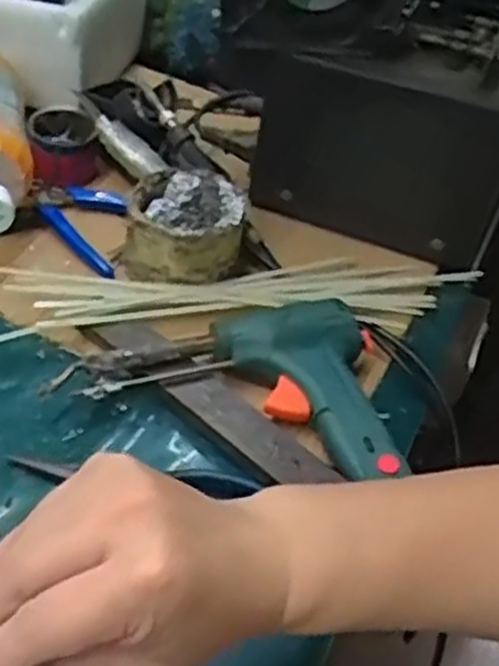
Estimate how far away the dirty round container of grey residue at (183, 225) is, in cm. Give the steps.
Opposite edges: (126, 227), (244, 227)
True size ≈ 8.5 cm
Size in the image = 244 - 126 = 118 px
Focal length ≈ 820 px
Distance from the camera = focal length × true size / size in the image = 820 × 8.5 / 118 = 59.1 cm
